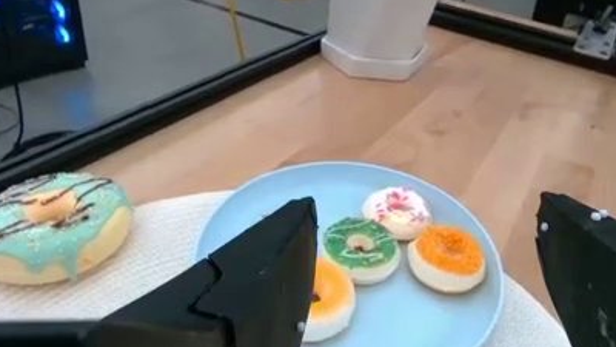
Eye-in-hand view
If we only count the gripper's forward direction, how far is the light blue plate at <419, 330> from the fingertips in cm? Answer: 13.1
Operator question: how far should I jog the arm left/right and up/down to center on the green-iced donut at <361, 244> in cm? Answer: left 2.1 and down 12.8
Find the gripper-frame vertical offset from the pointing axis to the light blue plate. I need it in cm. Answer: down 15.5
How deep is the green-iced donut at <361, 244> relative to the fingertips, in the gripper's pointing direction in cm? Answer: 17.7
